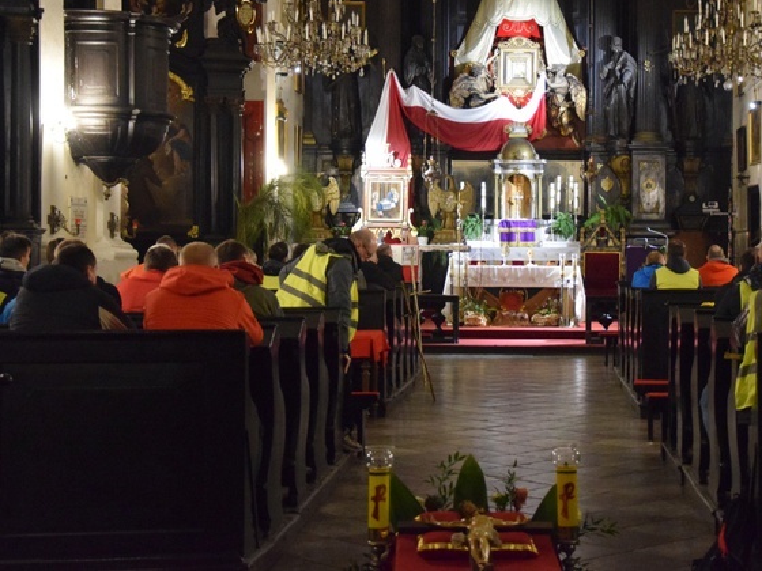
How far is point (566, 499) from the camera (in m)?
4.70
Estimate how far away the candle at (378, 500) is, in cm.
450.0
